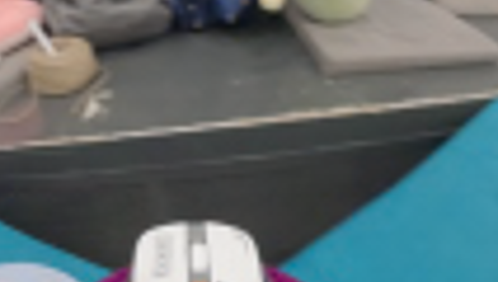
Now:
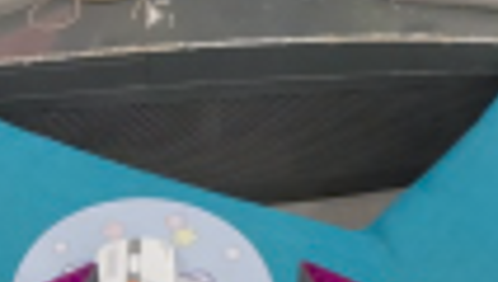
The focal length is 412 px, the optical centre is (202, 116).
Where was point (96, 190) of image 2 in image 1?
[1, 254]
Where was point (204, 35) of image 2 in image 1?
[127, 125]
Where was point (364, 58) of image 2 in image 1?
[282, 136]
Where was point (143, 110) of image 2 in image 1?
[81, 192]
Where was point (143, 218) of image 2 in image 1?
[23, 277]
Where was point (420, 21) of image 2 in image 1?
[350, 91]
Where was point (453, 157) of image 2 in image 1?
[334, 232]
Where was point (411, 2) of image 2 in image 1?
[346, 73]
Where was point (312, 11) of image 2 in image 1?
[237, 95]
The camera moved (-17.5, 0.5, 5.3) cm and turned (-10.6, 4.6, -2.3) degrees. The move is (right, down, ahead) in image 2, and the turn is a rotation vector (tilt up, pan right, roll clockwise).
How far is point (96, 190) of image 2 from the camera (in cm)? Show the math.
Same point in image 1: (1, 254)
Lens distortion: too large to triangulate
Depth ~ 36.8 cm
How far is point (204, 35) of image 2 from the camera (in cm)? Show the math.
Same point in image 1: (127, 125)
Lens distortion: small
Corrected for the turn = (127, 125) rotated by (10.6, -4.6, 2.3) degrees = (92, 44)
Shift in x = 92 - 204 = -112 px
Pixels from centre = 92 - 202 = -110 px
Depth = (focal length * move right - pixels from centre * move ahead) / shift = (412 * (-17.5) - (-110) * 5.3) / (-112) = (-7210 - (-583)) / (-112) = -6627 / (-112) = 59.2 cm
